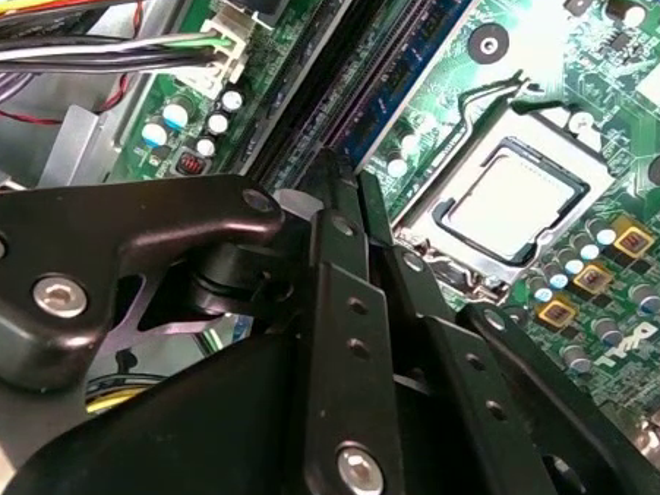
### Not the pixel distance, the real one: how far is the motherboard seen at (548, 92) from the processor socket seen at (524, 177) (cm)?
2.7 centimetres.

